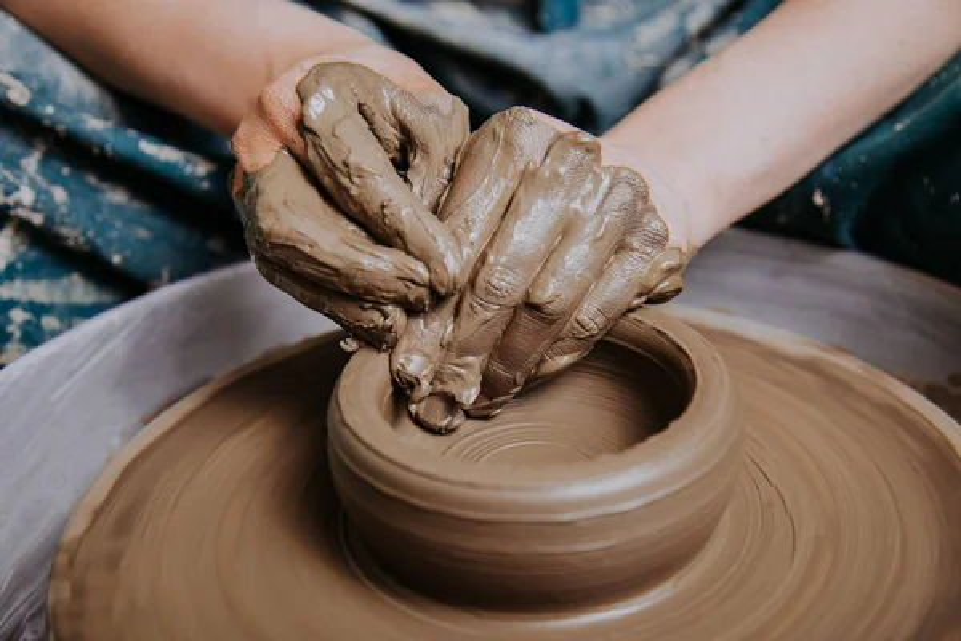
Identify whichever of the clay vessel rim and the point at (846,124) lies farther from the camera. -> The point at (846,124)
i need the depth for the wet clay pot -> 0.51 m
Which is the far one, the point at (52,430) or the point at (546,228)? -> The point at (52,430)
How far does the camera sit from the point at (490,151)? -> 0.59 m
